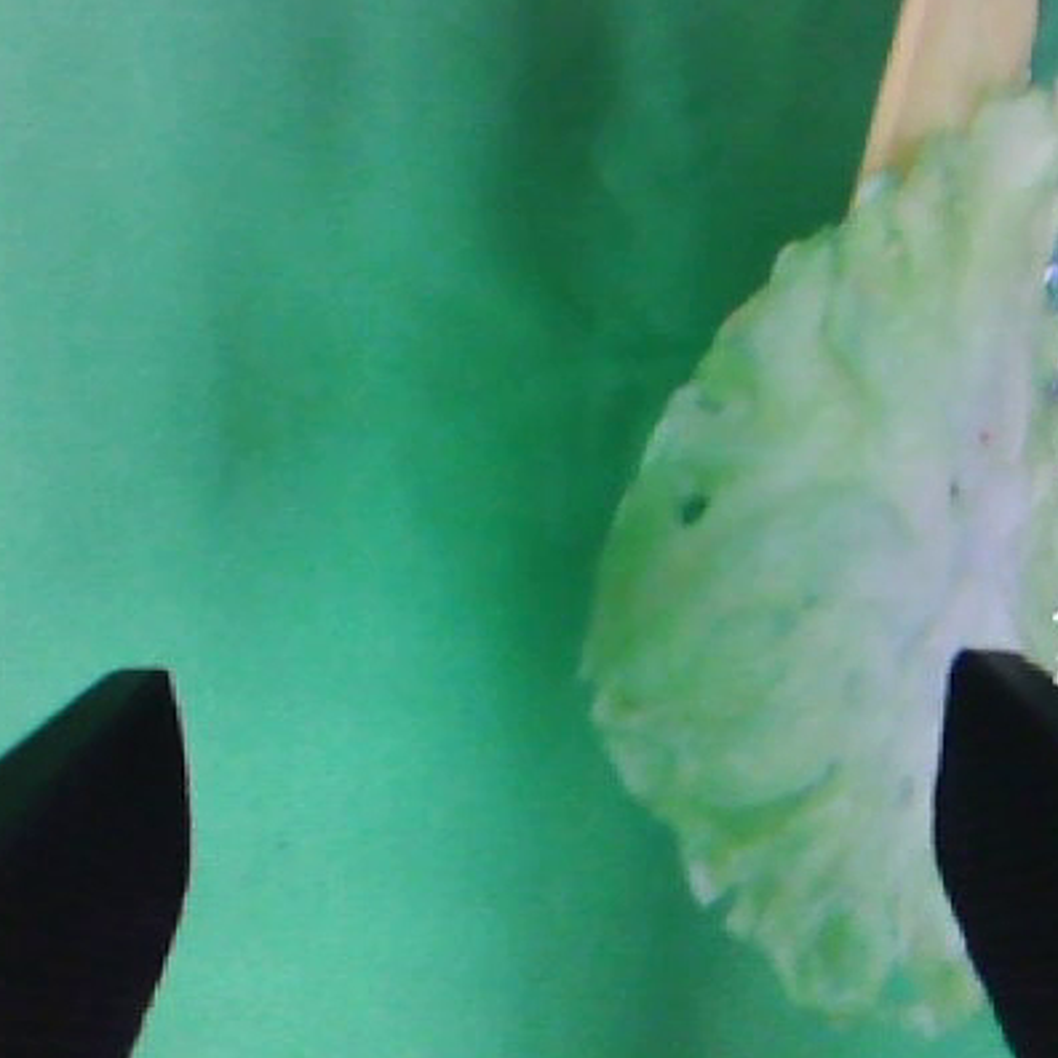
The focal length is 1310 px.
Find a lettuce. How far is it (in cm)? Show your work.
Pixel: (848, 511)
Endpoints: (745, 936), (983, 107)
Apparent span = √((983 − 745)² + (936 − 107)²) = 862 px
Real span ≈ 10.3 cm
Distance from the camera = focal length × real span / apparent span = 1310 × 10.3 / 862 = 15.7 cm
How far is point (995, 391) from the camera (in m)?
0.167
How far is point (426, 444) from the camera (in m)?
0.217
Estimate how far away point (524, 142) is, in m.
0.212
